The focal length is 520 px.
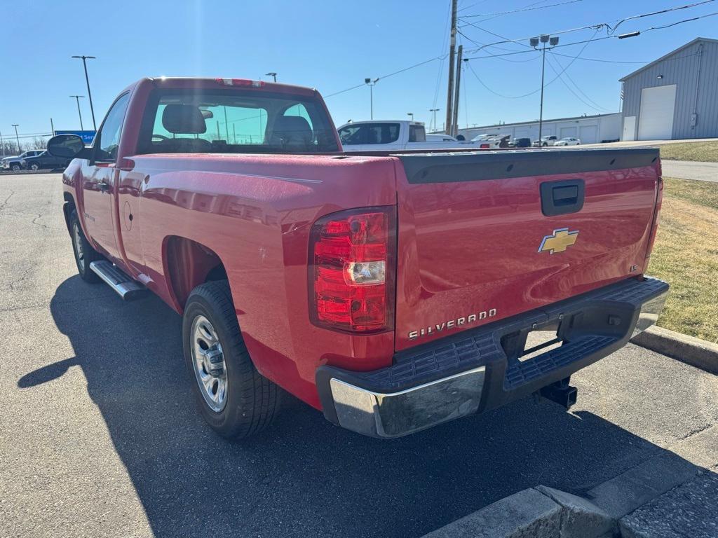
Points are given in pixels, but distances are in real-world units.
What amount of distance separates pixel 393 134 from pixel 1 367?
1137 centimetres

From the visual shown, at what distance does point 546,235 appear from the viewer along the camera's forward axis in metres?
2.43

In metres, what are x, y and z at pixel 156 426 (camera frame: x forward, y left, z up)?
(3.12, 1.20, -0.94)

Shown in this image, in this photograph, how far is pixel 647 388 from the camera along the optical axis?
3.56 metres

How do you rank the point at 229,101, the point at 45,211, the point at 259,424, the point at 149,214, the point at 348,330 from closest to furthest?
1. the point at 348,330
2. the point at 259,424
3. the point at 149,214
4. the point at 229,101
5. the point at 45,211

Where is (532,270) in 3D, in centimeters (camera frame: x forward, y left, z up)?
(244, -81, -1)

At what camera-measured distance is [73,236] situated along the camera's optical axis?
20.7 feet

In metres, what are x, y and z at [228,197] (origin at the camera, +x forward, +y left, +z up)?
(2.42, 0.60, 0.33)

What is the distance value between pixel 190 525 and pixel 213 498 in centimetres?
19

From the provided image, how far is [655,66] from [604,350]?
175 feet

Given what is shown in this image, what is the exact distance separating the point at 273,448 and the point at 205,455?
1.18 feet

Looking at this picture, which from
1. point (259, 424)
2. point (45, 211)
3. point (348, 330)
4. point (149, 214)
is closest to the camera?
point (348, 330)

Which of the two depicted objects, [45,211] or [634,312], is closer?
[634,312]

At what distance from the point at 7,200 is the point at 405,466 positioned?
54.2 feet

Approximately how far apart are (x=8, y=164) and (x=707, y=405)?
154ft

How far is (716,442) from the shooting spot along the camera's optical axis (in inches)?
116

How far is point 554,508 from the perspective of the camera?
220 cm

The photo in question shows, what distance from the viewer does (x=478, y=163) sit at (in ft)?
6.98

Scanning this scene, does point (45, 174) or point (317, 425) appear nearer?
point (317, 425)

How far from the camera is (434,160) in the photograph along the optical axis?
198 cm

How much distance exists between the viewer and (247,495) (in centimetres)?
252

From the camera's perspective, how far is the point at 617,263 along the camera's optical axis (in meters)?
2.92

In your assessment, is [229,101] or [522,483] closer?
[522,483]
